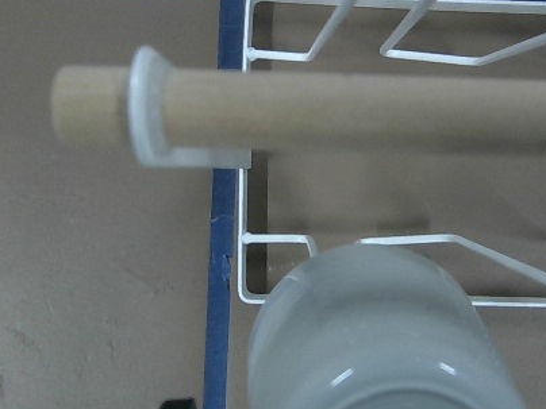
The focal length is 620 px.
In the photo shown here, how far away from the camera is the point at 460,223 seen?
268 mm

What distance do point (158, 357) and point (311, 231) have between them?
86 millimetres

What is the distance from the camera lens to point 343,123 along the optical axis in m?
0.10

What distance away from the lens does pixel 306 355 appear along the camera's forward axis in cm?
12.9

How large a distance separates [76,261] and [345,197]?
0.393 ft

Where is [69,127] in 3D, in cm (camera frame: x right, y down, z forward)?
(-3.2, -1.2, 10.4)

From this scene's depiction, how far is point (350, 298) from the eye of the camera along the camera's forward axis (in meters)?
0.14

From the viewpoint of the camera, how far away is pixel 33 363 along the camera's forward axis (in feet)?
0.94

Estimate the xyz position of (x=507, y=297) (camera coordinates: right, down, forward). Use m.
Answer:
(0.103, 0.041, 0.268)

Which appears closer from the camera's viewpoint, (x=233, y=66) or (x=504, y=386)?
(x=504, y=386)

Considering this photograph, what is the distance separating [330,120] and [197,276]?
0.19m

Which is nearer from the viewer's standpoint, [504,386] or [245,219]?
[504,386]

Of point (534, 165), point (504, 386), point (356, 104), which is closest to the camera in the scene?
point (356, 104)

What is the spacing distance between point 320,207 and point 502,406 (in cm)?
16.3

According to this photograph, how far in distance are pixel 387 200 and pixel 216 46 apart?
0.328 feet

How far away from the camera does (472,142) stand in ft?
0.32

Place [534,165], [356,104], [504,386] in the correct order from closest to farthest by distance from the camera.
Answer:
[356,104], [504,386], [534,165]

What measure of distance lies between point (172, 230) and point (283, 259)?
0.163 ft

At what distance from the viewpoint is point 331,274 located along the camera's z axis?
6.45 inches

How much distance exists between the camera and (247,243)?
276 millimetres

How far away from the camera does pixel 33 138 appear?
0.28 m

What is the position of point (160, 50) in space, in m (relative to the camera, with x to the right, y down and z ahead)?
(-0.049, -0.067, 0.275)

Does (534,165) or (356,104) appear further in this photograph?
(534,165)
